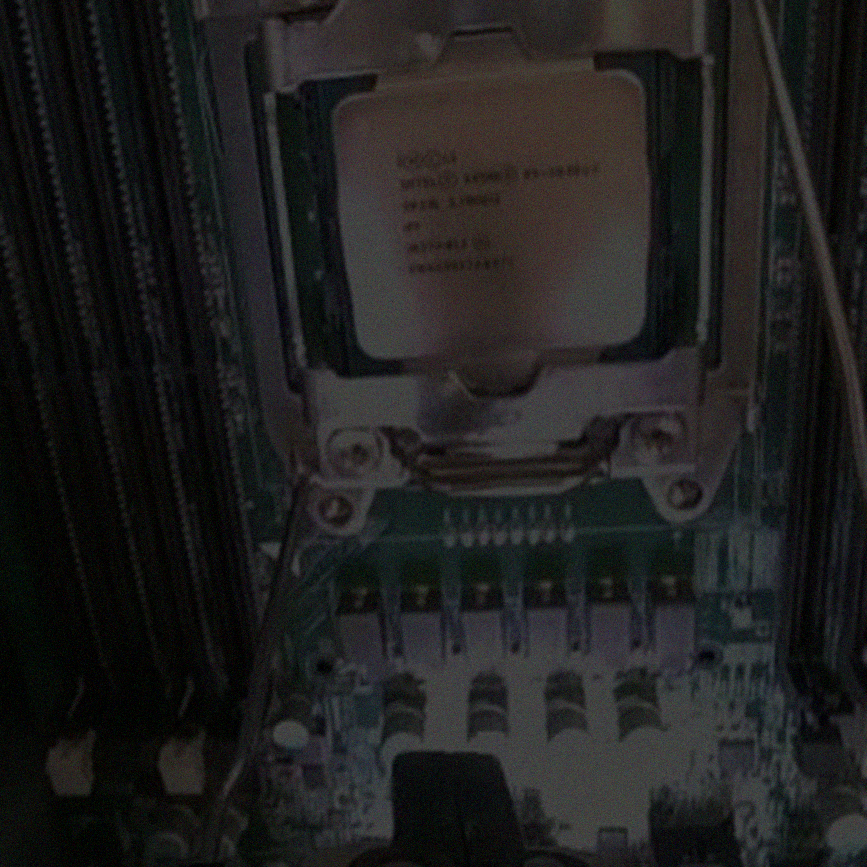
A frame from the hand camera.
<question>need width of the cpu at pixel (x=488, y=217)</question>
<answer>4.3 cm.</answer>
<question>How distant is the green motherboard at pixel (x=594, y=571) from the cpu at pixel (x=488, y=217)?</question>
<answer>6.4 cm.</answer>
